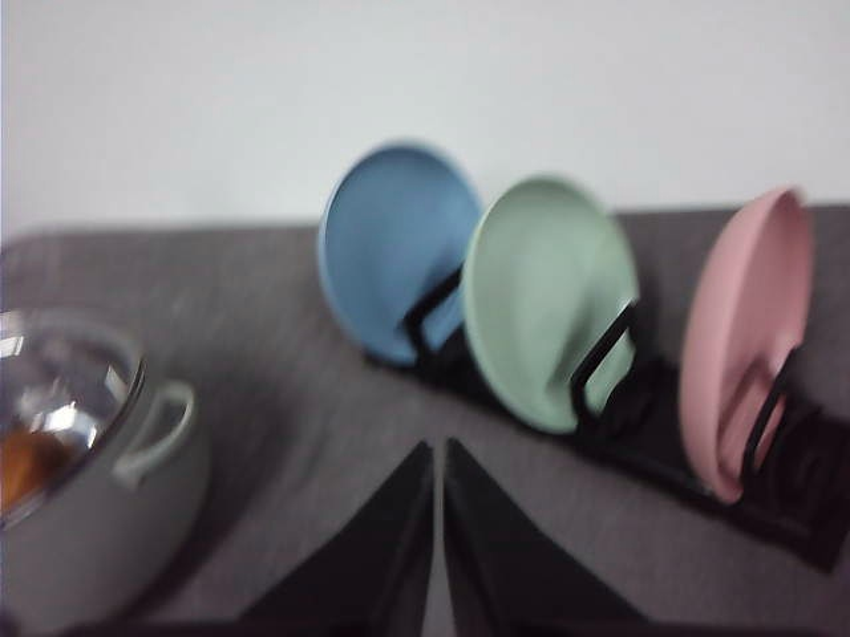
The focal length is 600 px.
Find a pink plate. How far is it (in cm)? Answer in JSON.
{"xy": [753, 348], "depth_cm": 44.5}
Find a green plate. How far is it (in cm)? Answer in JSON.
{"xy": [550, 278], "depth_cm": 48.9}
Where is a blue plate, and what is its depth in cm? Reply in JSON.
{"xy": [403, 212], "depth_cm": 55.5}
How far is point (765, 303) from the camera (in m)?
0.435
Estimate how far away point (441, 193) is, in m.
0.577
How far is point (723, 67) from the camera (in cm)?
62.8
